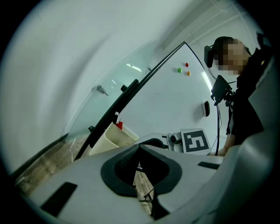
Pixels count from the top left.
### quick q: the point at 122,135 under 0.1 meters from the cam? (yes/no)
No.

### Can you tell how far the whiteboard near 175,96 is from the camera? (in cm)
29 centimeters.

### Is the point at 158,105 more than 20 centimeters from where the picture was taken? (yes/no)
Yes.

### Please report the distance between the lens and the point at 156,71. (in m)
0.26 meters.

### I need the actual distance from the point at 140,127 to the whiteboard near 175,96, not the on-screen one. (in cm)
22 centimeters.

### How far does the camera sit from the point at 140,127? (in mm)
264 millimeters.

